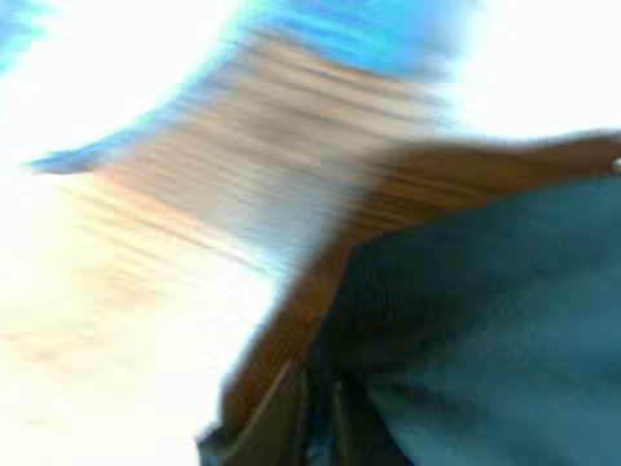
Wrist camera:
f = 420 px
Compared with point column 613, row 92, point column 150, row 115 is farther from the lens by 0.034 metres.
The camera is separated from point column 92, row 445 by 0.242 metres.
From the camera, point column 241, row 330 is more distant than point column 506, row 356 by 0.028 metres.
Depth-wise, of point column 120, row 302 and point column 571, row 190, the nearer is point column 571, row 190.
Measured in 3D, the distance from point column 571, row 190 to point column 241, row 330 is 0.146 metres.
